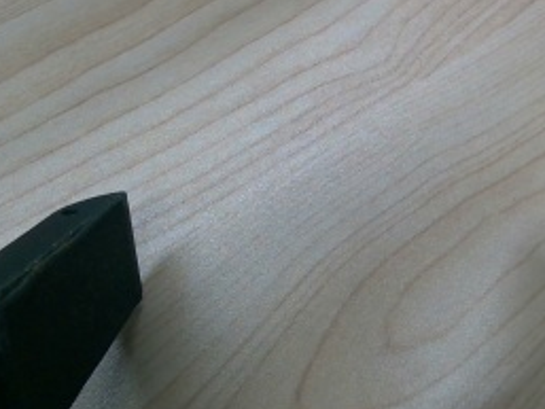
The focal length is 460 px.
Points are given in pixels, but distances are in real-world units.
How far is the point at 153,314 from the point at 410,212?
0.046 m

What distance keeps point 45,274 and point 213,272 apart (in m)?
0.030

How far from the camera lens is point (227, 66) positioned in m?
0.095

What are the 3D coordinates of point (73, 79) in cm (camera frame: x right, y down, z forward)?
(-4.0, -2.5, 9.7)

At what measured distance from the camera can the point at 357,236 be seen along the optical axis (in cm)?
7.7

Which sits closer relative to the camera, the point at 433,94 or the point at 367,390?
the point at 367,390

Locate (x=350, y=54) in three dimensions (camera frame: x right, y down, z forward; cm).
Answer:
(1.6, -3.1, 9.4)

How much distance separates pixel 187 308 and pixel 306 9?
0.222ft

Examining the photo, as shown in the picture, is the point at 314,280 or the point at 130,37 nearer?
the point at 314,280

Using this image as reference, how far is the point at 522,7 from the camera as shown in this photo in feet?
0.316

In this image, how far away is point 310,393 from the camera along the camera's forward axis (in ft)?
0.224

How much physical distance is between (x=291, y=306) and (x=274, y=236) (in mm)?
12

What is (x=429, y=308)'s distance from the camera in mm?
71

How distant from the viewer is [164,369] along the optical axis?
0.072 m

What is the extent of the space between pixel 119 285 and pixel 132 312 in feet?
0.042

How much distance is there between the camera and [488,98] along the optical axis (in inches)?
3.42

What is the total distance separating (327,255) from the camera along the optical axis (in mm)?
77

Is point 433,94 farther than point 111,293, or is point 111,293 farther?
point 433,94

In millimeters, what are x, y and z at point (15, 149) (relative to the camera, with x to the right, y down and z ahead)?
(-47, -10, 91)

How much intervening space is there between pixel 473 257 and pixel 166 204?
0.176 feet

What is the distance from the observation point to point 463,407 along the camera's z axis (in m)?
0.065
